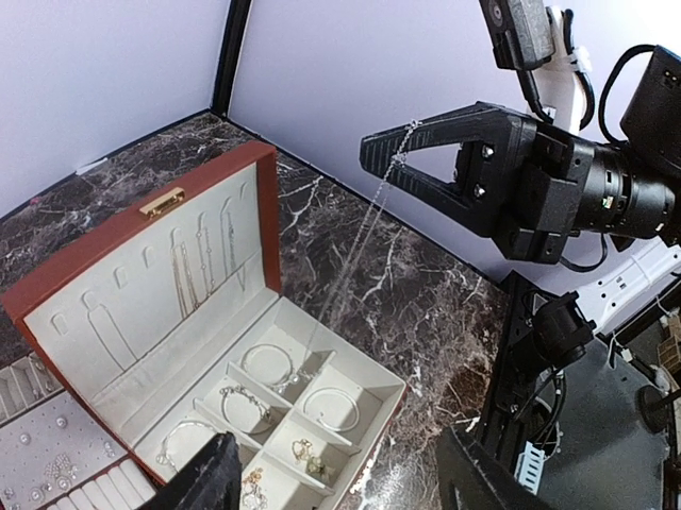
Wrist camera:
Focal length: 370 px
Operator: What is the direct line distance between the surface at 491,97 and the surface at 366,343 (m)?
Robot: It comes to 0.428 m.
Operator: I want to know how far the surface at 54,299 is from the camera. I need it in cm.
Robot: Around 16.9 cm.
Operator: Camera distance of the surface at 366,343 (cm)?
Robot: Maybe 45.8 cm.
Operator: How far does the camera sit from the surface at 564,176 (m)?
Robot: About 0.137 m.
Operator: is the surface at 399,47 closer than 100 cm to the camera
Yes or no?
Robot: Yes
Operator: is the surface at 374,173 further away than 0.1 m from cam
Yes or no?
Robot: Yes
